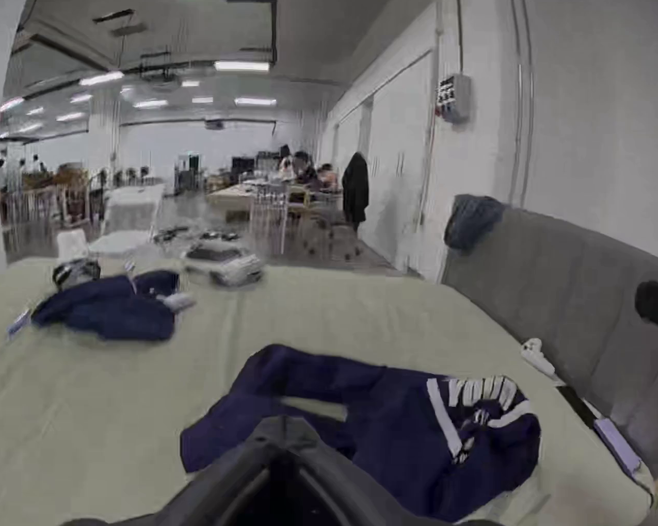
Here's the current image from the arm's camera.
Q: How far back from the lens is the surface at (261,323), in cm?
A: The camera is 65.1 centimetres from the surface at (261,323).
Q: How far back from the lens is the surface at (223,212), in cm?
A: The camera is 482.8 centimetres from the surface at (223,212).
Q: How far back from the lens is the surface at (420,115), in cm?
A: The camera is 268.8 centimetres from the surface at (420,115).
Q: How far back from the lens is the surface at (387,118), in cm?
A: The camera is 355.7 centimetres from the surface at (387,118).
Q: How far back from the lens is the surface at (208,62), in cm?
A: The camera is 513.9 centimetres from the surface at (208,62).
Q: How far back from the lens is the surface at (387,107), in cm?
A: The camera is 358.0 centimetres from the surface at (387,107).
